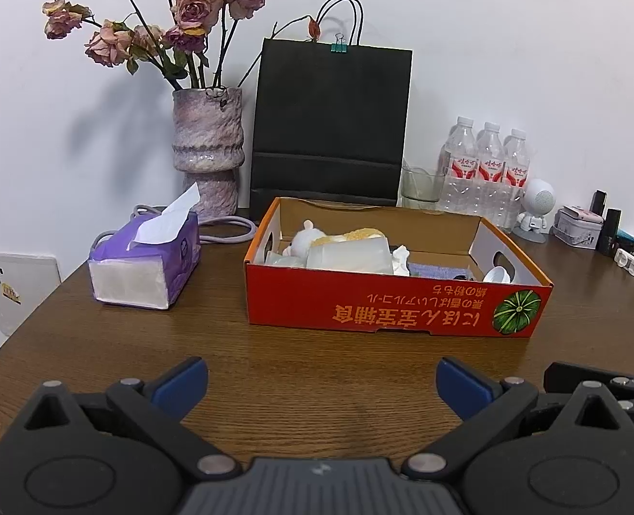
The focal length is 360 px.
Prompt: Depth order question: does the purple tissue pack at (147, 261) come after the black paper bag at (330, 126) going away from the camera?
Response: no

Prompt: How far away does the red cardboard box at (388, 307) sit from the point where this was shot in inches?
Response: around 13.5 inches

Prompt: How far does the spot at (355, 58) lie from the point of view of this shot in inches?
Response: around 20.8 inches

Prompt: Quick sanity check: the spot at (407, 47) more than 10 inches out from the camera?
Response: yes

